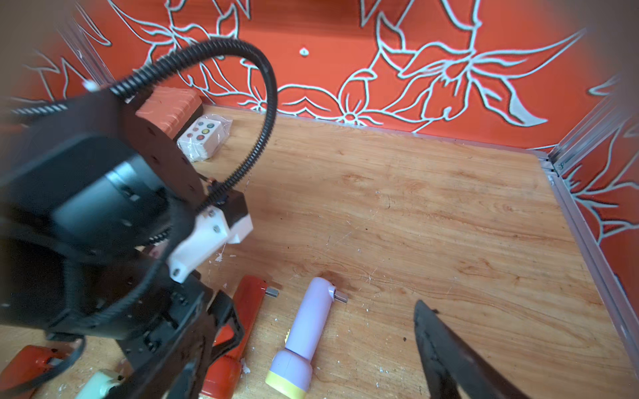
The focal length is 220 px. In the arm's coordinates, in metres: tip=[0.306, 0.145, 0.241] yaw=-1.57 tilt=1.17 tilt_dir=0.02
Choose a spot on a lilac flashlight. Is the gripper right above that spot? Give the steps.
Lilac flashlight: at (289, 374)
Spot straight below the gripper: (318, 371)
Error right in the picture ≈ -0.030 m
Error up in the picture ≈ -0.006 m
Picture right, in the arm's axes = (cos(yaw), sin(yaw)) = (cos(-1.57), sin(-1.57)) = (0.001, -1.000)
Picture up, in the arm's axes = (-sin(yaw), cos(yaw)) = (1.000, 0.001)
Move = error right × picture right + error up × picture up = -0.030 × (0.001, -1.000) + (-0.006) × (1.000, 0.001) = (-0.006, 0.030) m
Target = tip + move = (0.306, 0.145) + (-0.006, 0.030) = (0.300, 0.175) m
Length of the move = √((-0.006)² + 0.030²) = 0.031 m
Lined up (within 0.02 m)? 0.031 ≥ 0.02, so no
